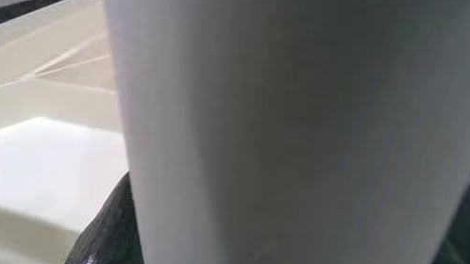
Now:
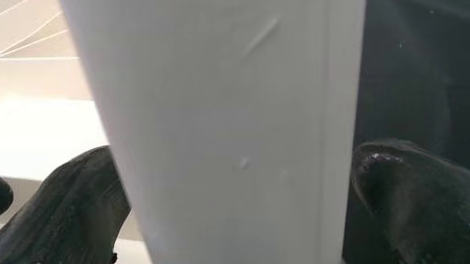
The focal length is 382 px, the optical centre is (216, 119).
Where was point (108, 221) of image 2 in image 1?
on the gripper
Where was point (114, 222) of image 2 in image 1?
on the gripper
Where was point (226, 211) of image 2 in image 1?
out of view
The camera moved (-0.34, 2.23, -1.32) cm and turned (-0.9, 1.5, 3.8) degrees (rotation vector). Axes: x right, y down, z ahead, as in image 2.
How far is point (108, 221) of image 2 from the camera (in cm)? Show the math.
In image 1: it moves with the camera, so can't triangulate
Depth by eye ≈ 7.6 cm
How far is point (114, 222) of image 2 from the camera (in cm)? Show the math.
In image 1: it moves with the camera, so can't triangulate
Depth by eye ≈ 7.9 cm
